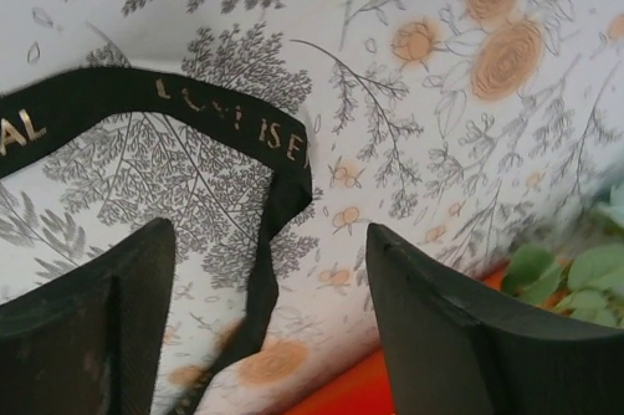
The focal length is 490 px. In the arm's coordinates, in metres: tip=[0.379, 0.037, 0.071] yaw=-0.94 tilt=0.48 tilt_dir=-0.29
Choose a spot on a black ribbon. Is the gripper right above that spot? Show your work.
Black ribbon: pixel (3, 136)
Spot straight below the gripper: (211, 137)
Offset right in the image ≈ -0.072 m
Offset up in the image ≈ 0.018 m
Image right, in the arm's axes = (cos(yaw), sin(yaw)) = (cos(-0.94), sin(-0.94)) = (0.590, -0.808)
Image up, in the arm's axes = (-sin(yaw), cos(yaw)) = (0.808, 0.590)
Move = offset right × image right + offset up × image up = -0.072 × (0.590, -0.808) + 0.018 × (0.808, 0.590) = (-0.028, 0.069) m
New position = tip + move = (0.379, 0.037) + (-0.028, 0.069) = (0.351, 0.106) m
Distance to move = √((-0.028)² + 0.069²) = 0.074 m
Lined up (within 0.02 m)? 0.074 ≥ 0.02, so no
